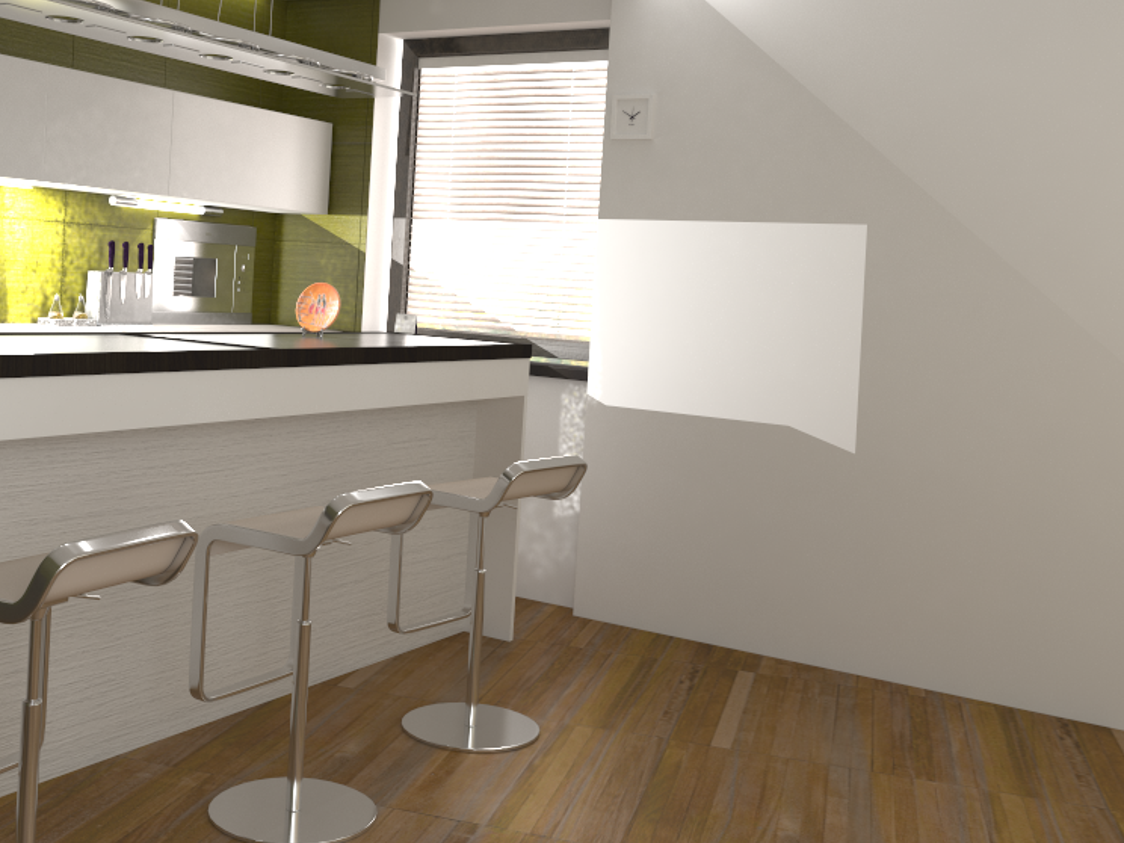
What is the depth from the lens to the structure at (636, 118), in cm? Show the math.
Opposite edges: (633, 92), (633, 139)
Actual size across the view ~ 19.1 cm
Size in pixels = 139 - 92 = 47 px
Focal length ~ 1340 px
Depth = focal length * actual size / size in pixels = 1340 * 19.1 / 47 = 544.6 cm
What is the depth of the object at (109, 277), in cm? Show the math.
Opposite edges: (111, 240), (106, 313)
Actual size across the view ~ 29.9 cm
Size in pixels = sqrt((111 - 106)**2 + (313 - 240)**2) = 73 px
Depth = focal length * actual size / size in pixels = 1340 * 29.9 / 73 = 548.8 cm
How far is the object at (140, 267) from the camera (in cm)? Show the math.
Opposite edges: (141, 242), (139, 297)
Actual size across the view ~ 23.1 cm
Size in pixels = sqrt((141 - 139)**2 + (297 - 242)**2) = 55 px
Depth = focal length * actual size / size in pixels = 1340 * 23.1 / 55 = 562.8 cm
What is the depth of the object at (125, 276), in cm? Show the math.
Opposite edges: (126, 242), (122, 304)
Actual size across the view ~ 25.9 cm
Size in pixels = sqrt((126 - 122)**2 + (304 - 242)**2) = 62 px
Depth = focal length * actual size / size in pixels = 1340 * 25.9 / 62 = 559.8 cm
